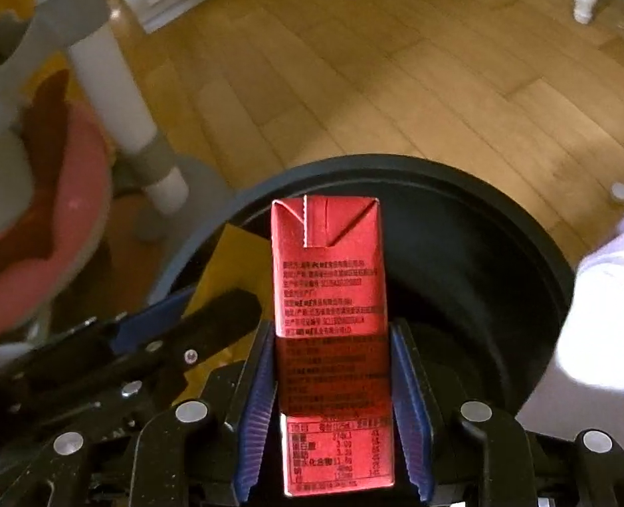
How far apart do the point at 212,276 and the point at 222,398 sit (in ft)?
0.257

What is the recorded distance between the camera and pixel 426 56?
937mm

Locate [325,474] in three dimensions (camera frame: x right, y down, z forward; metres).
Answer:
(0.003, 0.066, 0.111)

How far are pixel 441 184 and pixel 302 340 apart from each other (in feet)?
0.560

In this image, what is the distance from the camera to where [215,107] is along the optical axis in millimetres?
1078

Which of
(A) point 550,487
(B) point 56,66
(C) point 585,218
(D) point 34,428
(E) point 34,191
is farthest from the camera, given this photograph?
(C) point 585,218

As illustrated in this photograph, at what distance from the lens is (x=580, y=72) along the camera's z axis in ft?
2.570

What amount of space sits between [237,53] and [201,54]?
6.42 inches

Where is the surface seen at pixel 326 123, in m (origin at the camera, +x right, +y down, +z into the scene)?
(0.033, -0.300, 0.920)

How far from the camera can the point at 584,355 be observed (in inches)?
3.58

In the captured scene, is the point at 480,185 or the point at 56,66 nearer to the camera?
the point at 480,185

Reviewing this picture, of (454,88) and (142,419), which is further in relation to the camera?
(454,88)

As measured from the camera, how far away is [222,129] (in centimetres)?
102.4

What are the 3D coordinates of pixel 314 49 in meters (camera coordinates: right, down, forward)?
(0.004, -0.576, 1.070)

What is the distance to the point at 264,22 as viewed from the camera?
123.3 cm

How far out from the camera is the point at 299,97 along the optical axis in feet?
3.247

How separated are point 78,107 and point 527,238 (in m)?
0.653

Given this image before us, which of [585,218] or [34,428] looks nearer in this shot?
[34,428]

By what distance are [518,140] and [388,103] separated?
31.0 centimetres

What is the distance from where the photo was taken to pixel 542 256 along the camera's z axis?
205 mm

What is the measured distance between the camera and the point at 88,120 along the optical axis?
56.1 centimetres

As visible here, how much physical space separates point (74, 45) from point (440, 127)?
710mm

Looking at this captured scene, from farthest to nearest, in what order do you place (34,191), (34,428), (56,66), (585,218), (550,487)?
1. (585,218)
2. (56,66)
3. (34,191)
4. (34,428)
5. (550,487)
